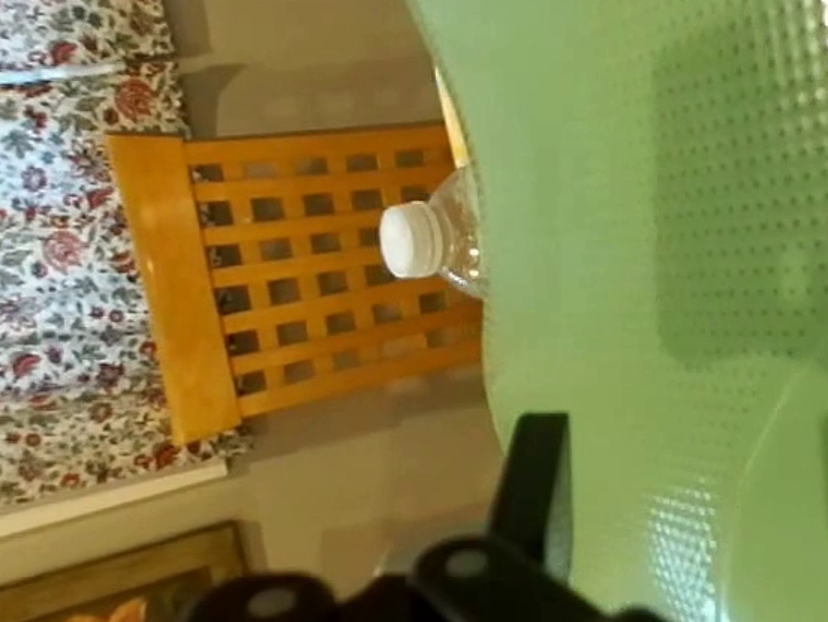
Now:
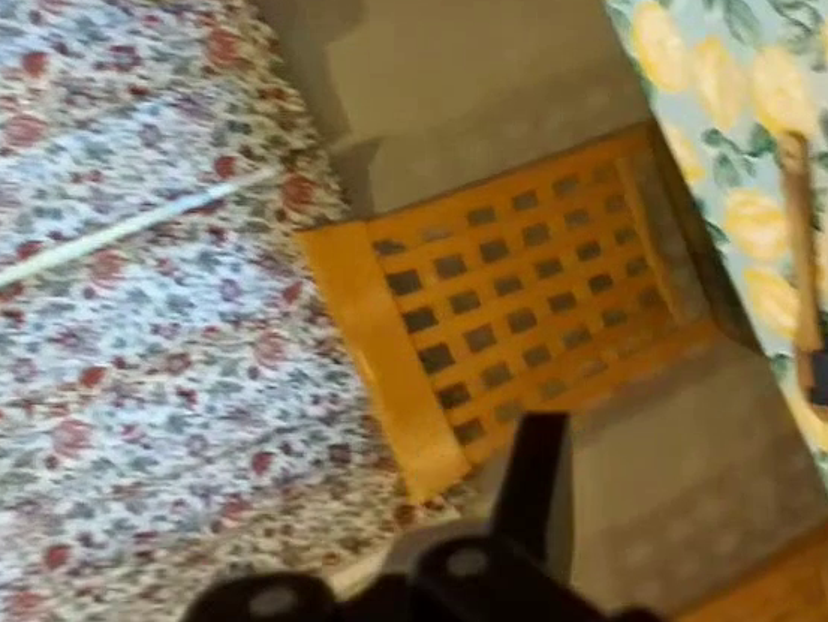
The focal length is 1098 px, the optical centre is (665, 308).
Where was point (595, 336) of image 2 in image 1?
[407, 317]
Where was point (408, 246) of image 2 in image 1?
[226, 178]
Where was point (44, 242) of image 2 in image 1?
out of view
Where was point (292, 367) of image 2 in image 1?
[82, 274]
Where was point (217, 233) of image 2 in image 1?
[36, 117]
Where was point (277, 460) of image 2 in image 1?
[41, 366]
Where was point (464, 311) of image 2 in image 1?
[274, 258]
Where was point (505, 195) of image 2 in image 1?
[341, 151]
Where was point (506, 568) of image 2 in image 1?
on the gripper
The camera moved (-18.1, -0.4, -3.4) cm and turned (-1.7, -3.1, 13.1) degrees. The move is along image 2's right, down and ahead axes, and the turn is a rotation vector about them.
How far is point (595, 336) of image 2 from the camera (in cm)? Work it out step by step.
Match in image 1: (407, 317)
Lens distortion: small
With the camera's turn undone = (407, 317) rotated by (1.7, 3.1, -13.1) degrees = (474, 336)
Parallax in x = 474 - 595 = -121 px
Pixels from centre = 474 - 665 = -191 px
Depth = (focal length × move right - pixels from centre × move ahead) / parallax = (1098 × (-18.1) - (-191) × (-3.4)) / (-121) = (-19873.8 - 649.4) / (-121) = -20523.2 / (-121) = 169.6 cm
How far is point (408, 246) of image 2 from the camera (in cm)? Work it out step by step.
Match in image 1: (226, 178)
Lens distortion: small
With the camera's turn undone = (226, 178) rotated by (1.7, 3.1, -13.1) degrees = (271, 243)
Parallax in x = 271 - 408 = -137 px
Pixels from centre = 271 - 665 = -394 px
Depth = (focal length × move right - pixels from centre × move ahead) / parallax = (1098 × (-18.1) - (-394) × (-3.4)) / (-137) = (-19873.8 - 1339.6) / (-137) = -21213.4 / (-137) = 154.8 cm
